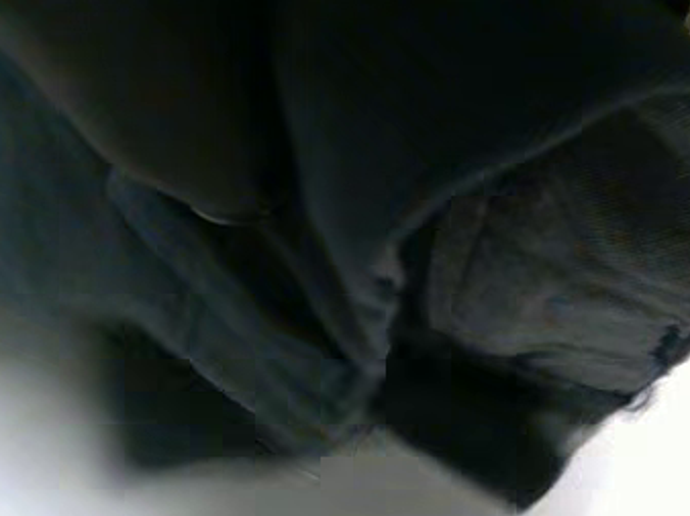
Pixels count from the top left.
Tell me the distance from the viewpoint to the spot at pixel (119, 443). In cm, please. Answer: ~25.1 cm
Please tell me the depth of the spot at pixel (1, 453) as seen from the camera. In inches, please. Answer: ~9.2 in
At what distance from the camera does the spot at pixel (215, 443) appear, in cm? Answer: ~26.5 cm
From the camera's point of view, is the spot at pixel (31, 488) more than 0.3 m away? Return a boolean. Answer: false
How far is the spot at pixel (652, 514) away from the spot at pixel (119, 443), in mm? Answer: ~225 mm
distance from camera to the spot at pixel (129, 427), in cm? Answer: ~25.7 cm
